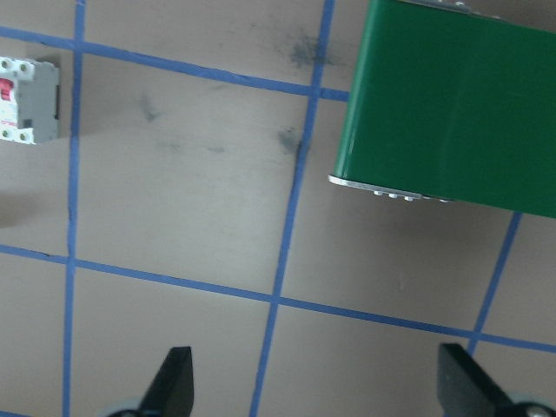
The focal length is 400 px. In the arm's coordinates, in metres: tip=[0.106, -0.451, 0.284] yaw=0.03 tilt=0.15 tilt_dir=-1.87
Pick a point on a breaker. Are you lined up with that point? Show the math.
Breaker: pixel (29, 82)
Where the gripper would land: (304, 196)
Offset right in the picture: about -0.254 m
Offset up in the picture: about 0.120 m
Picture right, in the arm's axes = (cos(yaw), sin(yaw)) = (cos(0.03), sin(0.03)) = (1.000, 0.030)
Picture up, in the arm's axes = (-sin(yaw), cos(yaw)) = (-0.030, 1.000)
Move = offset right * picture right + offset up * picture up = -0.254 * (1.000, 0.030) + 0.120 * (-0.030, 1.000) = (-0.258, 0.112) m
New position = tip + move = (0.106, -0.451) + (-0.258, 0.112) = (-0.152, -0.339) m
Length of the move = sqrt((-0.258)^2 + 0.112^2) = 0.281 m
Lined up (within 0.02 m)? 0.281 >= 0.02, so no
